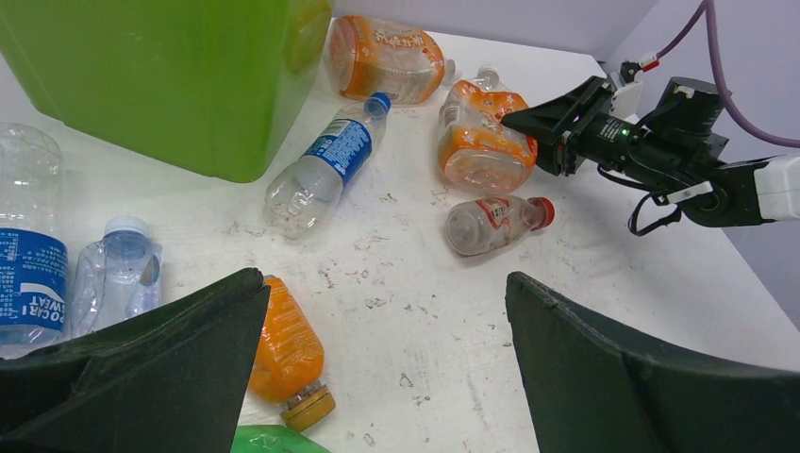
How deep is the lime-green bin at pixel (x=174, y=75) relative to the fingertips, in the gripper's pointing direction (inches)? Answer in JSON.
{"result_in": 8.3}

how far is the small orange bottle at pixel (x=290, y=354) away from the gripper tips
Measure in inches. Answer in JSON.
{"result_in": 7.3}

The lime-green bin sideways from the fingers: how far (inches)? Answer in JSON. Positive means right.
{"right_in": -6.8}

